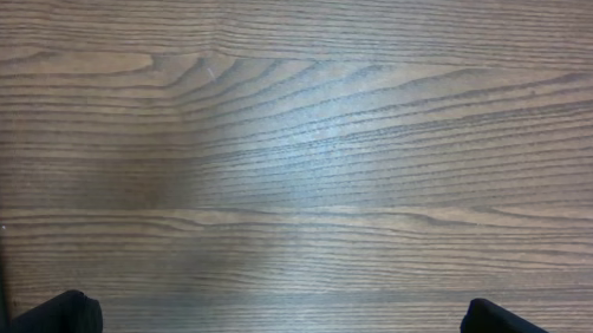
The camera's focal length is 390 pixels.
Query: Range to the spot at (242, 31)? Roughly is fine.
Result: about 31 centimetres
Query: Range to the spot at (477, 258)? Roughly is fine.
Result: about 34 centimetres
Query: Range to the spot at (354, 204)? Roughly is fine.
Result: about 32 centimetres
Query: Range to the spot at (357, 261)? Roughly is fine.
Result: about 32 centimetres
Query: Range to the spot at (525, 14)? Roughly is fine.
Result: about 34 centimetres
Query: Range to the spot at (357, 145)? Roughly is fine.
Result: about 32 centimetres
